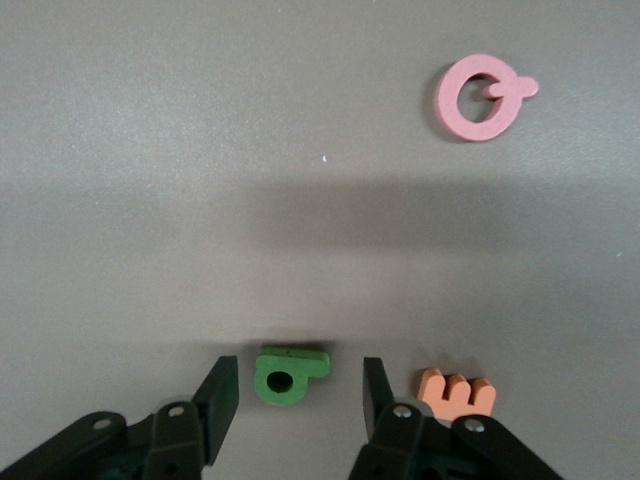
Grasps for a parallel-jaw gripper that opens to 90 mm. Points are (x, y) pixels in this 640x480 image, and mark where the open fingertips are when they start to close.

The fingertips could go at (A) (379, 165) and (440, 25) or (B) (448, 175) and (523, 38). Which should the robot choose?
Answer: B

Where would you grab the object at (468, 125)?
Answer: [[448, 34], [497, 162]]

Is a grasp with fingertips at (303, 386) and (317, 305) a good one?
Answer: No

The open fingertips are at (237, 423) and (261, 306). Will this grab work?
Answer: No

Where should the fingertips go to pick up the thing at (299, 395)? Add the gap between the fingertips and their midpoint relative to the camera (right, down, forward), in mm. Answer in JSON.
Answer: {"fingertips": [[289, 419], [295, 326]], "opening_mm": 46, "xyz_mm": [-14, 60, 177]}

